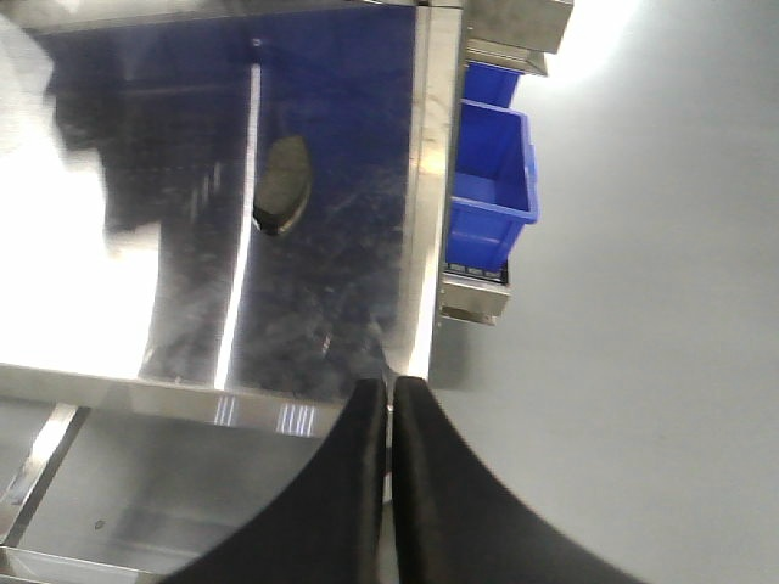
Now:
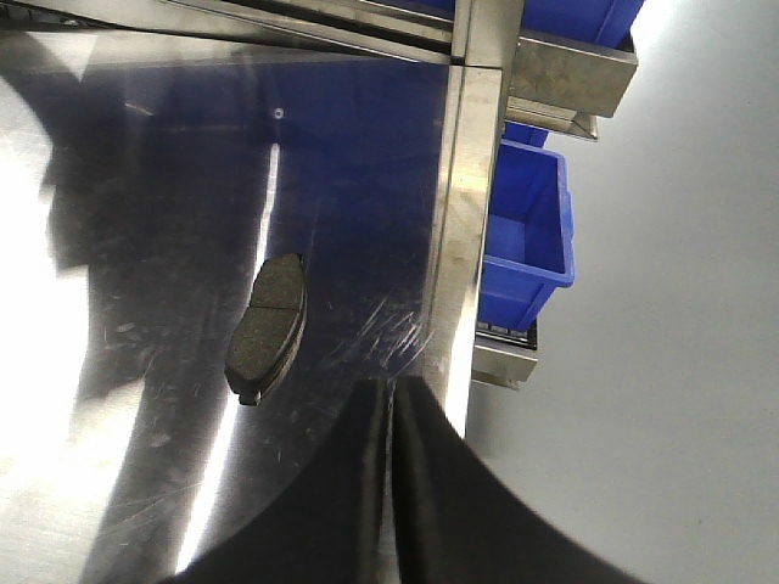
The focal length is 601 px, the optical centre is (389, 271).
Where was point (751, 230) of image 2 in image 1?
[702, 186]
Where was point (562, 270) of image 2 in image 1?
[528, 209]
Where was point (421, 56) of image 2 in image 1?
[391, 0]
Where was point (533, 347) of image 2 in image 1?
[505, 284]
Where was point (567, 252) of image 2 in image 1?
[531, 194]
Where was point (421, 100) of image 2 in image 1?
[395, 32]
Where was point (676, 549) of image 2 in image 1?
[640, 458]
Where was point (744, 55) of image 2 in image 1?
[693, 32]
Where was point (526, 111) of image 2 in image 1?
[485, 53]
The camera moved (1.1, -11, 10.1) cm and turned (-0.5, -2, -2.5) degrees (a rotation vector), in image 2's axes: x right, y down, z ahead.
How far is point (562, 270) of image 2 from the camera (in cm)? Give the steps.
Same point in image 1: (528, 209)
Lens distortion: small
With the camera's turn undone = (528, 209) rotated by (0.5, 2, 2.5) degrees = (553, 210)
Parallax in y = 210 - 270 = -60 px
Pixels from centre = 210 - 271 = -61 px
Depth = (focal length * move down - pixels from centre * move ahead) / parallax = (601 * (-11) - (-61) * 10.1) / (-60) = (-6611 - (-616.1)) / (-60) = -5994.9 / (-60) = 99.9 cm
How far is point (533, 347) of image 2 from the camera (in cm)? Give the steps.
Same point in image 1: (505, 284)
Lens distortion: small
With the camera's turn undone = (505, 284) rotated by (0.5, 2, 2.5) degrees = (526, 284)
Parallax in y = 284 - 347 = -63 px
Pixels from centre = 284 - 271 = 13 px
Depth = (focal length * move down - pixels from centre * move ahead) / parallax = (601 * (-11) - 13 * 10.1) / (-63) = (-6611 - 131.3) / (-63) = -6742.3 / (-63) = 107.0 cm
